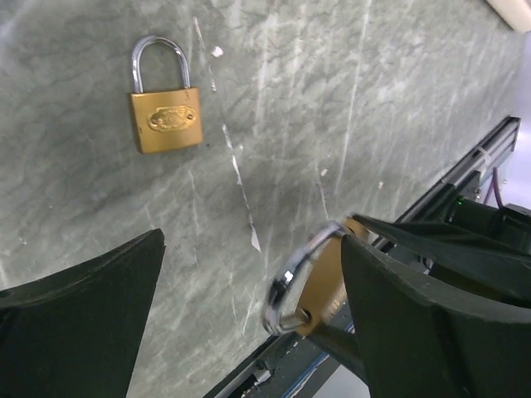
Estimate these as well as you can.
If the goal is clearance from the curved silver steel shackle at (148,41), is the correct sideways move for the gripper right or left?
right
What is the camera-frame offset (left/right, up/down, forward/back) of the curved silver steel shackle at (148,41) relative to the padlock at (167,115)? [m]
0.008 to the left, then 0.036 up, then 0.006 back
